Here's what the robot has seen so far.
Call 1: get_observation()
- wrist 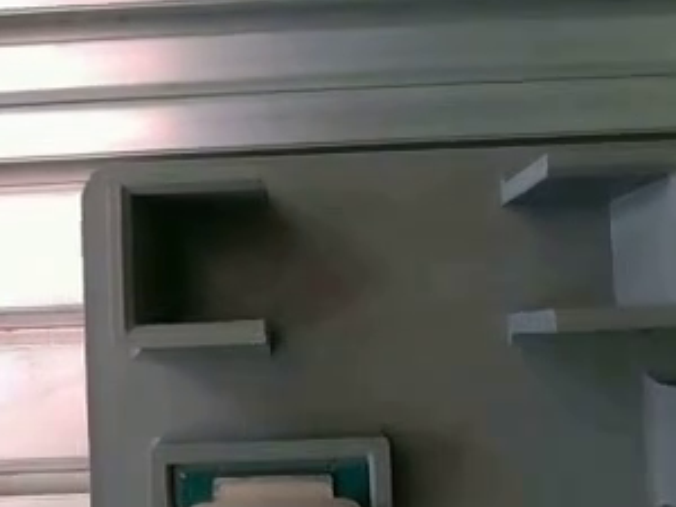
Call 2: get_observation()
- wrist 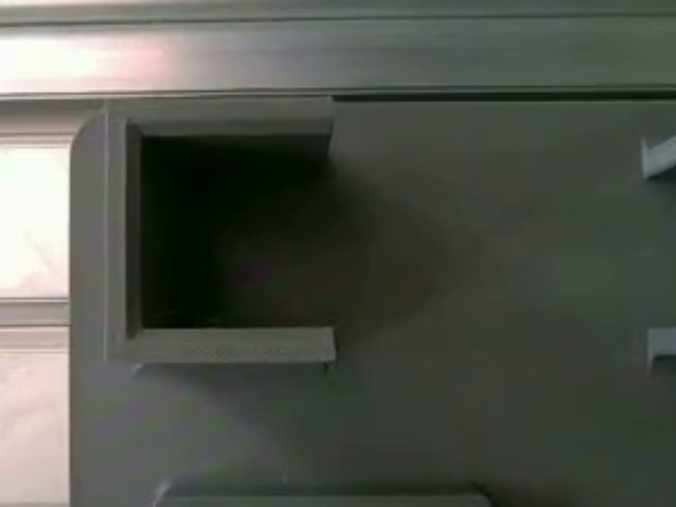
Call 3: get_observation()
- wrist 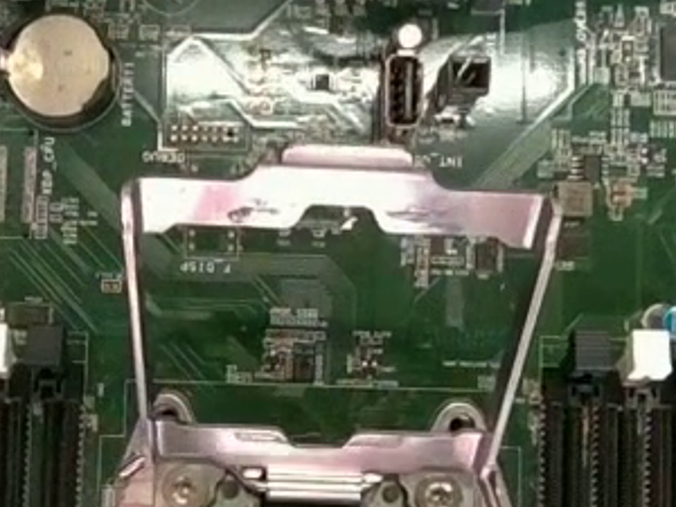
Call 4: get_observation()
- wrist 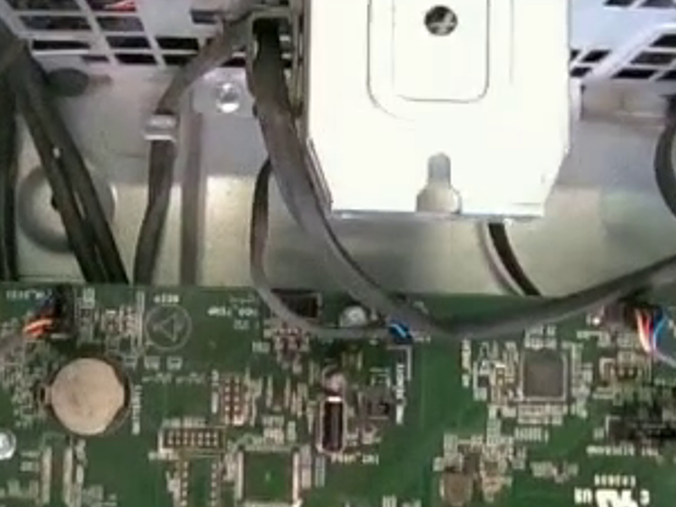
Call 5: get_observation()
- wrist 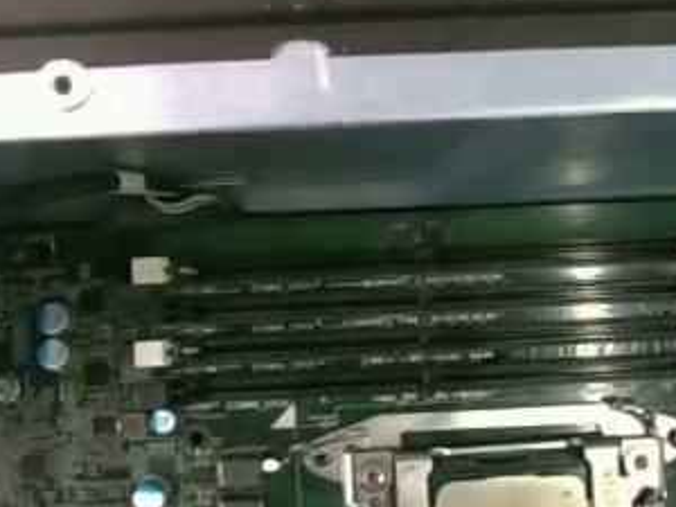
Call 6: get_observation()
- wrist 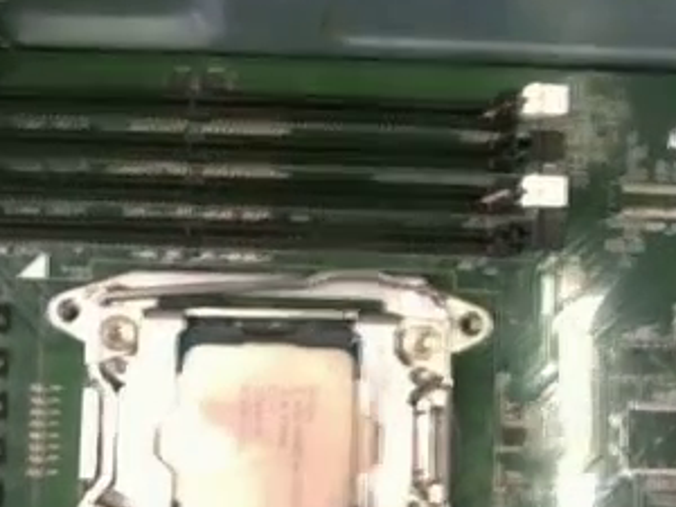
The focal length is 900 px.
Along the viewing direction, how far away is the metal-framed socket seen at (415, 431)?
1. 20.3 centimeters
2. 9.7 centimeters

1

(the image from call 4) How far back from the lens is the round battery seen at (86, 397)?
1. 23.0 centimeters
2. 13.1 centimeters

1

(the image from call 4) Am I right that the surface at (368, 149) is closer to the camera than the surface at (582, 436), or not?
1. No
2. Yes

2

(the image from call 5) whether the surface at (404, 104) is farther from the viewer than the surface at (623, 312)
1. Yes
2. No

2

